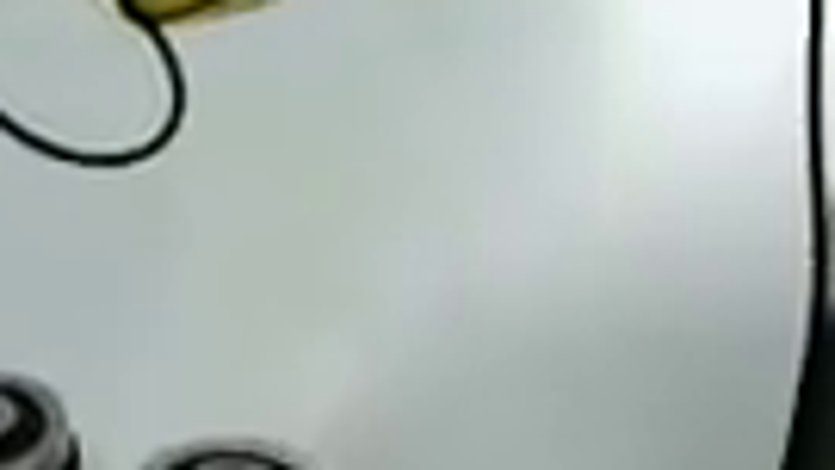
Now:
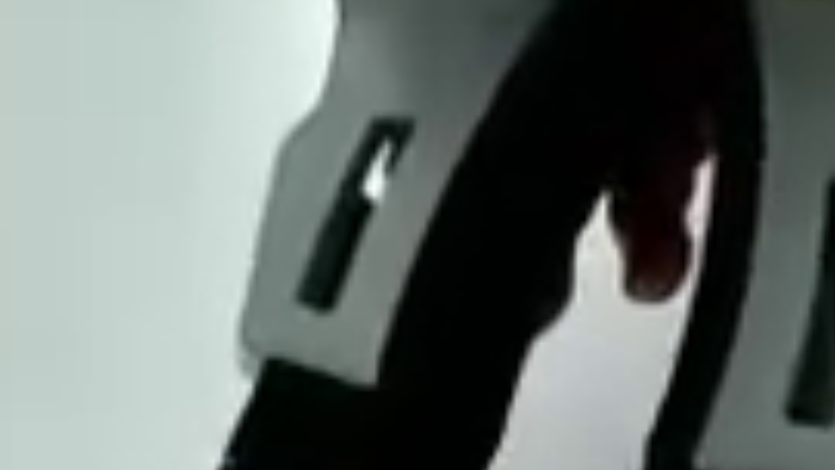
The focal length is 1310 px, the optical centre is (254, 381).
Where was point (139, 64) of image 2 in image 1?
[358, 16]
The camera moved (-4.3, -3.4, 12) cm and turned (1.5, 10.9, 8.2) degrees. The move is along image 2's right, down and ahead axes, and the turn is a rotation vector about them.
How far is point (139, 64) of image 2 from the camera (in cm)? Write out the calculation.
In image 1: (358, 16)
Lens distortion: too large to triangulate
Depth by eye ≈ 43.3 cm
